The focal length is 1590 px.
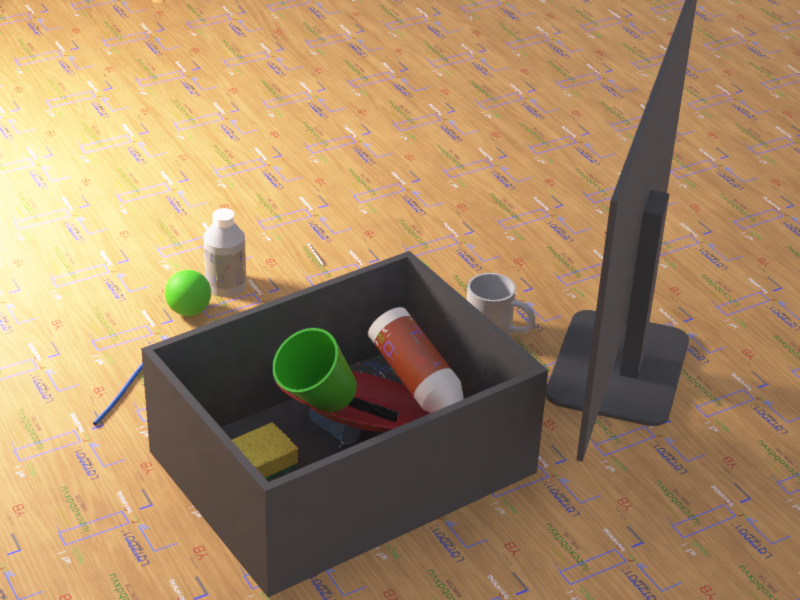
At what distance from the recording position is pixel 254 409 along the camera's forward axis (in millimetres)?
2112

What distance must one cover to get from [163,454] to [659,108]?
75.8 cm

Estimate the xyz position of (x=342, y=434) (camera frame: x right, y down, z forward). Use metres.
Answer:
(-0.073, 0.172, 2.031)

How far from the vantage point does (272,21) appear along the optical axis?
304.0 centimetres

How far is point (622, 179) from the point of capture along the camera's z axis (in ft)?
5.721

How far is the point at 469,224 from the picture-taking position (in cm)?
250.2

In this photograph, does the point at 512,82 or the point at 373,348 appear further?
the point at 512,82

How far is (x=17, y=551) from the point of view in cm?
190.5

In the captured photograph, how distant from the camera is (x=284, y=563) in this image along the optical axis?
6.048 ft

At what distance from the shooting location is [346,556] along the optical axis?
1905mm

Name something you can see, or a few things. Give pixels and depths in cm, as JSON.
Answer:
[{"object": "monitor", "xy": [631, 278], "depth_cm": 208.3}, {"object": "bottle", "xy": [415, 360], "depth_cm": 198.9}]

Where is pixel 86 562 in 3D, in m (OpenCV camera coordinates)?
(-0.373, 0.312, 1.895)

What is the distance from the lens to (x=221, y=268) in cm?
229.7

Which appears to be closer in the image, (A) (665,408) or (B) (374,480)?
(B) (374,480)

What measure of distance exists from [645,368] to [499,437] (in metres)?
0.340

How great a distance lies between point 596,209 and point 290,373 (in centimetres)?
79.8

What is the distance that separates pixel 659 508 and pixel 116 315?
0.822m

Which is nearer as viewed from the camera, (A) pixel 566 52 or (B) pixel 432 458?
(B) pixel 432 458
